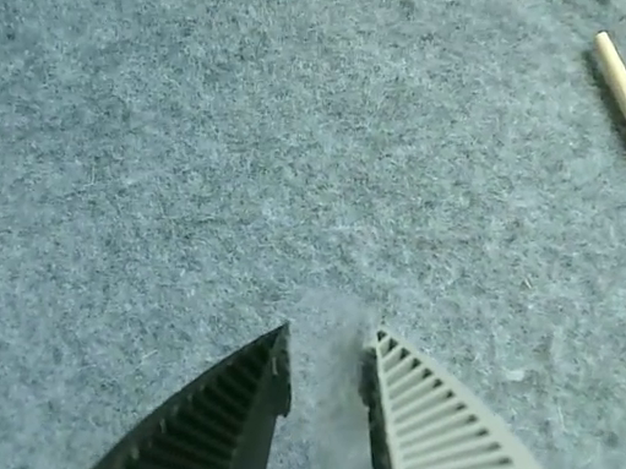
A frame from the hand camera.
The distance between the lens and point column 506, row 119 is 18.0 cm.
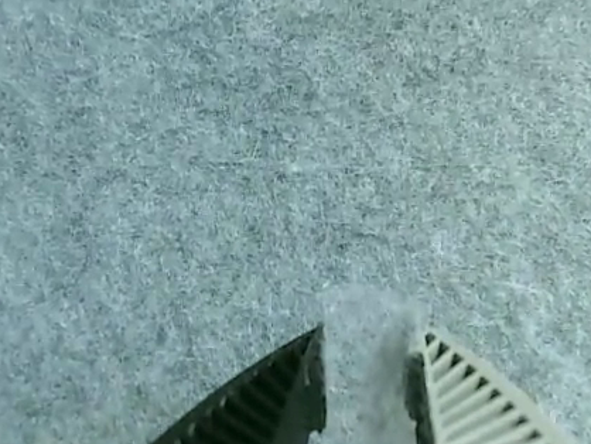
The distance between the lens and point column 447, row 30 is 19.7 cm.
